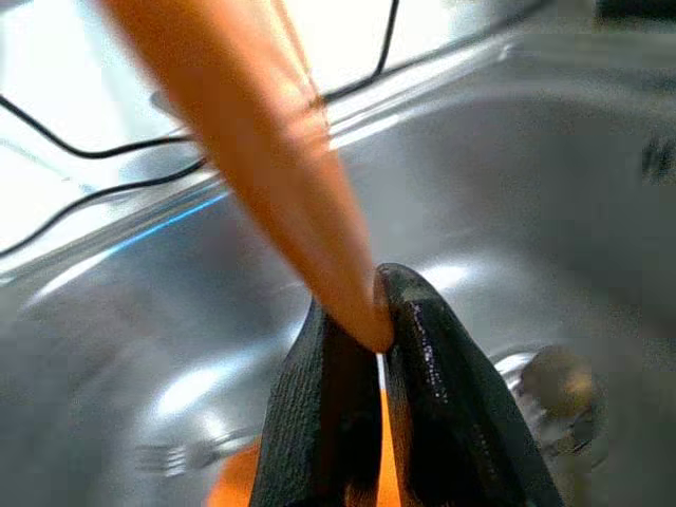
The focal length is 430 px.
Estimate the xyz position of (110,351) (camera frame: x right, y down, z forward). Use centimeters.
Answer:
(-20.1, 9.6, 37.0)

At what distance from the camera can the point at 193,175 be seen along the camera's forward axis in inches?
16.02

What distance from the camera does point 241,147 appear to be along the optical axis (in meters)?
0.104

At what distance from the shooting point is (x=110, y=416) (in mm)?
369

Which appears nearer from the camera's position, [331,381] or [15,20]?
[331,381]

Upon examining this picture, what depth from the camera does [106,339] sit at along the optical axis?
0.366 metres

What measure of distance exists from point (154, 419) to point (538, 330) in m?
0.358

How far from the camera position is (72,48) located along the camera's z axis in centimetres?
37.3

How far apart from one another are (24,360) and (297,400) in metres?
0.354

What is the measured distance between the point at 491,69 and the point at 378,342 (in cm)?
37.6

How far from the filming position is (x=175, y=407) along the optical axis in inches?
15.85

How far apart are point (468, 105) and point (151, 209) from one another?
0.960ft

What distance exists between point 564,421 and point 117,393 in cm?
37.2

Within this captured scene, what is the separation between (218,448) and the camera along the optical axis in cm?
37.5

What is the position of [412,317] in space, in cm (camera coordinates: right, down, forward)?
(1.3, 1.3, 7.3)

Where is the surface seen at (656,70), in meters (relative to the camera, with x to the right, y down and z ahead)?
(0.206, -0.111, 0.269)

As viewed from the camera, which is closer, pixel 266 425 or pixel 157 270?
pixel 266 425

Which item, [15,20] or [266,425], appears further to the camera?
[15,20]

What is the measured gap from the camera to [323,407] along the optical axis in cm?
6.2

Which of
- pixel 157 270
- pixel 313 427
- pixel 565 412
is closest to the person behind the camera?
pixel 313 427

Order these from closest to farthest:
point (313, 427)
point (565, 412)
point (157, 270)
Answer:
1. point (313, 427)
2. point (565, 412)
3. point (157, 270)

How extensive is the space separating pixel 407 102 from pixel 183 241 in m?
0.236

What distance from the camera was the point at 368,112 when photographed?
395mm
